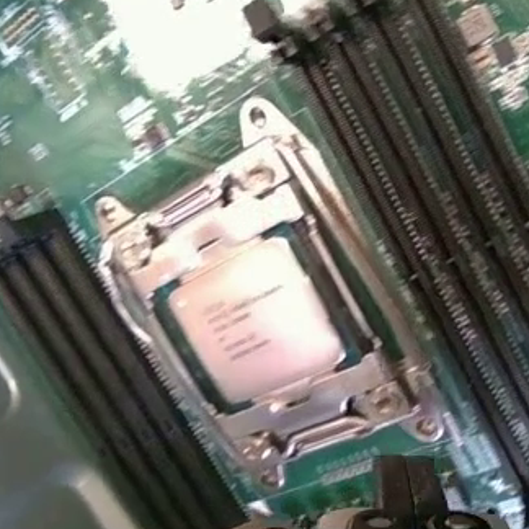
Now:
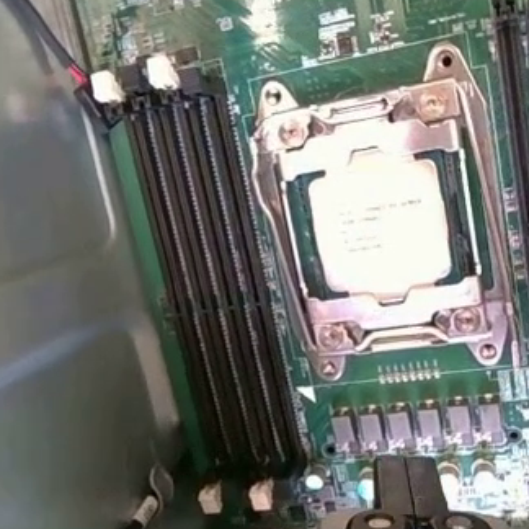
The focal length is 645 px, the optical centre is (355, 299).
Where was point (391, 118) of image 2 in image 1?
[224, 201]
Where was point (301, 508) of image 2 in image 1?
out of view
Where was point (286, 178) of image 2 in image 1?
[146, 297]
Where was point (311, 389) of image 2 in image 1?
[261, 502]
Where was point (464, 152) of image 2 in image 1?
[313, 216]
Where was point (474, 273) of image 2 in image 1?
[373, 348]
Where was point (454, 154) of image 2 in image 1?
[301, 222]
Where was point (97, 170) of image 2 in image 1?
out of view
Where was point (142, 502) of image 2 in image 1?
out of view
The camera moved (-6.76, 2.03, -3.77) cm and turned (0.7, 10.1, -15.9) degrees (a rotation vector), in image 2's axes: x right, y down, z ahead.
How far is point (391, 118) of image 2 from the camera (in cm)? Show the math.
Same point in image 1: (224, 201)
Lens distortion: small
With the camera's turn undone = (224, 201) rotated by (-0.7, -10.1, 15.9) degrees = (135, 155)
Parallax in x = 135 − 391 = -256 px
Pixels from centre = 135 − 355 = -220 px
Depth = (focal length × move right − pixels from centre × move ahead) ÷ parallax = (645 × (-6.76) − (-220) × (-3.77)) ÷ (-256) = (-4360.2 − 829.4) ÷ (-256) = -5189.6 ÷ (-256) = 20.3 cm
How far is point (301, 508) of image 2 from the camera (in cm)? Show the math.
Same point in image 1: out of view, so can't triangulate
Estimated depth ≈ 25.0 cm
